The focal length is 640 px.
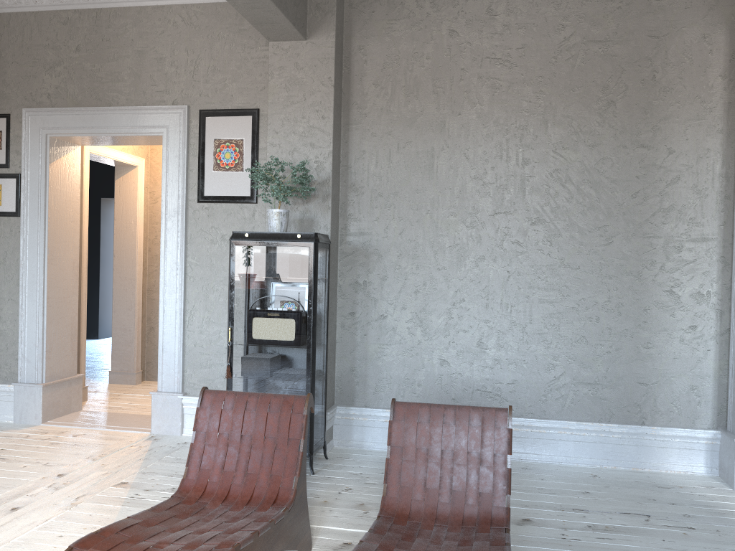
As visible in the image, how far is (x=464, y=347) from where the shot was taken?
431 cm

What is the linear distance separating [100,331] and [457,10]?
808 cm

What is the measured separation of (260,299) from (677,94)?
294 centimetres

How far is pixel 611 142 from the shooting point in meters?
4.13

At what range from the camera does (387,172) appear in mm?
4384

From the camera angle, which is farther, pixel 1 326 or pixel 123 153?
pixel 123 153

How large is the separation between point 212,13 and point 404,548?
397 cm

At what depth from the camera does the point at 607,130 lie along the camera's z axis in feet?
13.6

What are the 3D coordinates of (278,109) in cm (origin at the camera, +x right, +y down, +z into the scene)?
(-79, -113, 431)

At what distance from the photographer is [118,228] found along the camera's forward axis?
6.44 m

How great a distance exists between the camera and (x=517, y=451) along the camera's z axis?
4.24 meters

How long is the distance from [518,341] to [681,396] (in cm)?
108

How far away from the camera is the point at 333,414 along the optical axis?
434 cm

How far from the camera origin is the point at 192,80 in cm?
462

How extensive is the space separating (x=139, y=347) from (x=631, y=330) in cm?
478

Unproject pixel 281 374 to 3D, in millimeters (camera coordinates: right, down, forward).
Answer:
(-691, 607, 3880)

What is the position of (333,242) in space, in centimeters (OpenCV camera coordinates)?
(-42, -22, 433)

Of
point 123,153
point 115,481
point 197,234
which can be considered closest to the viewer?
point 115,481

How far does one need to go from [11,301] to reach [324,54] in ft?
10.1

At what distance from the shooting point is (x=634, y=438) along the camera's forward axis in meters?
4.10

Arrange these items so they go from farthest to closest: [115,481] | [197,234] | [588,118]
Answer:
[197,234] > [588,118] > [115,481]

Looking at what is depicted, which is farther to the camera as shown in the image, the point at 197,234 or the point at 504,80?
the point at 197,234

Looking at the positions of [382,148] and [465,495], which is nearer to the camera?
[465,495]
